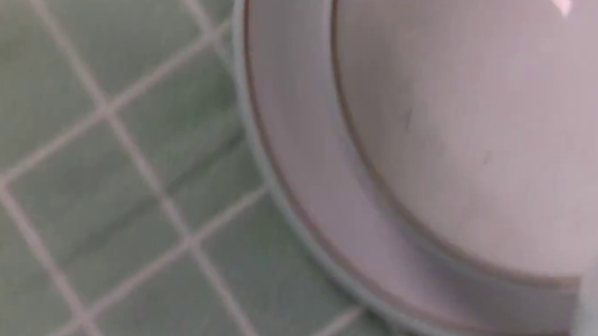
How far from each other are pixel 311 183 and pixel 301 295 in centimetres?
3.9

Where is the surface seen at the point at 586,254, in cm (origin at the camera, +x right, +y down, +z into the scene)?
(8.8, 2.7, 24.2)

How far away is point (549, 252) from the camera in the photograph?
242 mm

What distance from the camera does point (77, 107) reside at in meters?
0.249

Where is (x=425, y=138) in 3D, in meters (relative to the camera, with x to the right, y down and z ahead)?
(0.039, -0.009, 0.245)

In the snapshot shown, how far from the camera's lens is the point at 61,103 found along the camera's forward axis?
24.9 cm

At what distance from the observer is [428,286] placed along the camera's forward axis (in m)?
0.239

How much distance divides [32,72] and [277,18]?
7.7 centimetres

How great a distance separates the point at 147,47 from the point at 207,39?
0.73 inches

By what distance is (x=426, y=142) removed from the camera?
245 millimetres

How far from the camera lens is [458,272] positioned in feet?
0.788

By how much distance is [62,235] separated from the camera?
0.815ft

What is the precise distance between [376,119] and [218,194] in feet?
0.180

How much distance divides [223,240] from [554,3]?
0.414ft

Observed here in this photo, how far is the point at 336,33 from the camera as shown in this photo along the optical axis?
0.797 feet

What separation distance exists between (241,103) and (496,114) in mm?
79

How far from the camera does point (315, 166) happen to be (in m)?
0.240

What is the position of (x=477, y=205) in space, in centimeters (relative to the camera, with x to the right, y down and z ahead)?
(5.5, 1.2, 24.4)
